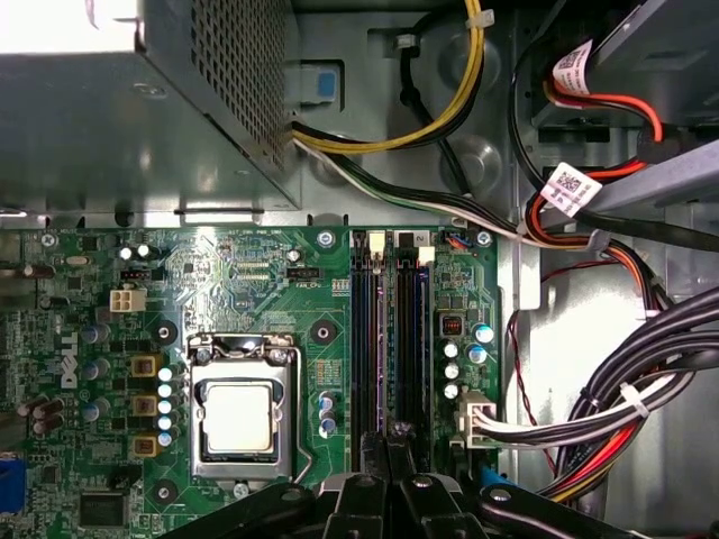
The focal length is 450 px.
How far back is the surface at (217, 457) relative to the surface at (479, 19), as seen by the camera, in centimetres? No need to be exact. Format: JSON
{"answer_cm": 6}
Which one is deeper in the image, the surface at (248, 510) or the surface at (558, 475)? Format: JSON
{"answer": "surface at (558, 475)"}
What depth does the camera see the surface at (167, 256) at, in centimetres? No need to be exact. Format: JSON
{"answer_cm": 21}
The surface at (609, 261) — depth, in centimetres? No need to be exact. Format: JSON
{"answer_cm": 22}
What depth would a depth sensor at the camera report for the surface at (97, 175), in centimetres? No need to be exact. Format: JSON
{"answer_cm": 15}
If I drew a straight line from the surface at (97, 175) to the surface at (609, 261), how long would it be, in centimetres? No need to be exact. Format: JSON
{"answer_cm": 22}
